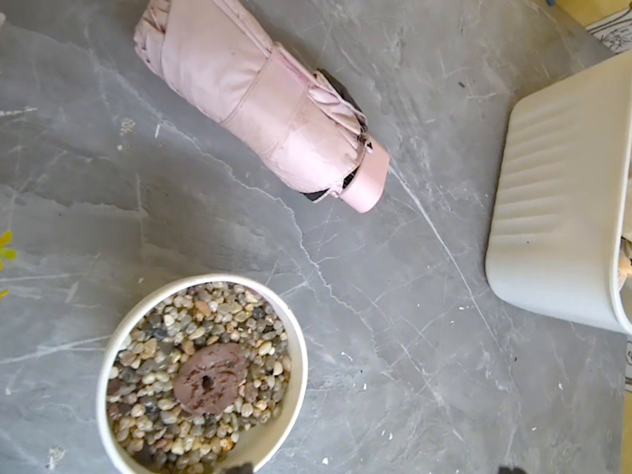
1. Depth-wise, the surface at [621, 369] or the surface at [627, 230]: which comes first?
The surface at [627, 230]
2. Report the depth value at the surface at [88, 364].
About 9.7 in
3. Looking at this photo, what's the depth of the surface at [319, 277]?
About 12.6 in
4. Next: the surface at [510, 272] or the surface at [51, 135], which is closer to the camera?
The surface at [51, 135]
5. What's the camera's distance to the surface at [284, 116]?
About 10.0 in
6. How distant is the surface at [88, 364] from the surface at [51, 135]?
About 4.6 in
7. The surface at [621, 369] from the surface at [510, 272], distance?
About 14.1 in
